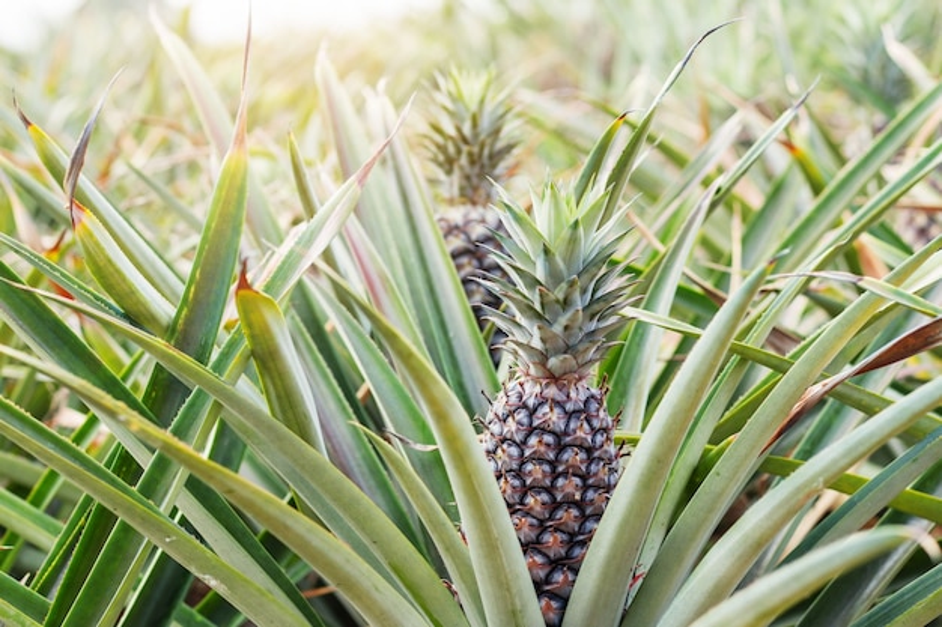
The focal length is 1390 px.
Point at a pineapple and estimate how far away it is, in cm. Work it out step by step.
Pixel: (554, 381)
Endpoints: (548, 624), (560, 191)
Span in the image = √((560 - 548)² + (624 - 191)²) = 433 px
True span ≈ 32.3 cm
Distance from the camera = focal length · true span / span in the image = 1390 · 32.3 / 433 = 103.7 cm
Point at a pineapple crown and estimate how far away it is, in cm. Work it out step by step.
Pixel: (559, 281)
Endpoints: (556, 376), (563, 191)
Span in the image = √((563 - 556)² + (376 - 191)²) = 185 px
True span ≈ 13.6 cm
Distance from the camera = focal length · true span / span in the image = 1390 · 13.6 / 185 = 102.2 cm
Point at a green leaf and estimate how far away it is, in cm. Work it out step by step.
Pixel: (468, 484)
Endpoints: (339, 283), (528, 623)
Span in the image = √((528 - 339)² + (623 - 283)²) = 389 px
True span ≈ 25.6 cm
Distance from the camera = focal length · true span / span in the image = 1390 · 25.6 / 389 = 91.5 cm
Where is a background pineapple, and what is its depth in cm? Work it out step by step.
Pixel: (471, 173)
Endpoints: (468, 74), (495, 360)
Span in the image = √((495 - 468)² + (360 - 74)²) = 287 px
True span ≈ 30.8 cm
Distance from the camera = focal length · true span / span in the image = 1390 · 30.8 / 287 = 149.2 cm
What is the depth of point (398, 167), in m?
1.374
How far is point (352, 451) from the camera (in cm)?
114.1
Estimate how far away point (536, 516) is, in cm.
104.2
